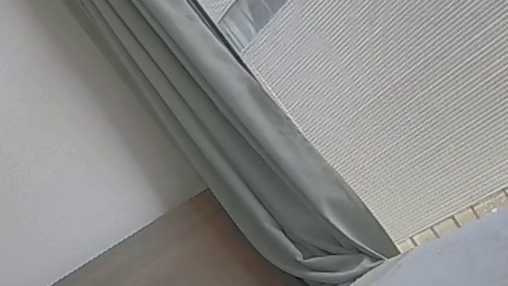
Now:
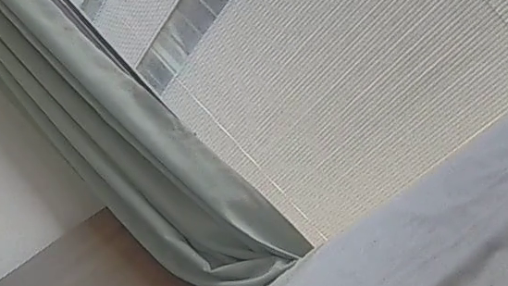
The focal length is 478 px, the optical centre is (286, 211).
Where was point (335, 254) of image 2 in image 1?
[428, 262]
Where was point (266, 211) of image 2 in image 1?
[360, 211]
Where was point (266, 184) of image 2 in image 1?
[362, 186]
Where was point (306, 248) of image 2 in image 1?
[393, 250]
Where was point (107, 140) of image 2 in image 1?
[219, 128]
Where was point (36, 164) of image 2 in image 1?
[143, 141]
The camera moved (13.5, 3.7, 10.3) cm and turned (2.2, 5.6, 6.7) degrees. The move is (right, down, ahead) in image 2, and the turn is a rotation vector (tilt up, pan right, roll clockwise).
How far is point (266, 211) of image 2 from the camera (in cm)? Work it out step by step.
Same point in image 1: (360, 211)
Lens distortion: small
With the camera's turn undone = (360, 211) rotated by (-2.2, -5.6, -6.7) degrees = (313, 223)
Parallax in x = 313 − 266 = 47 px
Pixels from centre = 313 − 286 = 27 px
Depth = (focal length × move right − pixels from centre × move ahead) ÷ parallax = (478 × 13.5 − 27 × 10.3) ÷ 47 = (6453 − 278.1) ÷ 47 = 6174.9 ÷ 47 = 131.4 cm
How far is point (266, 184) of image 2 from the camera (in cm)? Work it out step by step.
Same point in image 1: (362, 186)
Lens distortion: small
With the camera's turn undone = (362, 186) rotated by (-2.2, -5.6, -6.7) degrees = (312, 199)
Parallax in x = 312 − 266 = 46 px
Pixels from centre = 312 − 286 = 26 px
Depth = (focal length × move right − pixels from centre × move ahead) ÷ parallax = (478 × 13.5 − 26 × 10.3) ÷ 46 = (6453 − 267.8) ÷ 46 = 6185.2 ÷ 46 = 134.5 cm
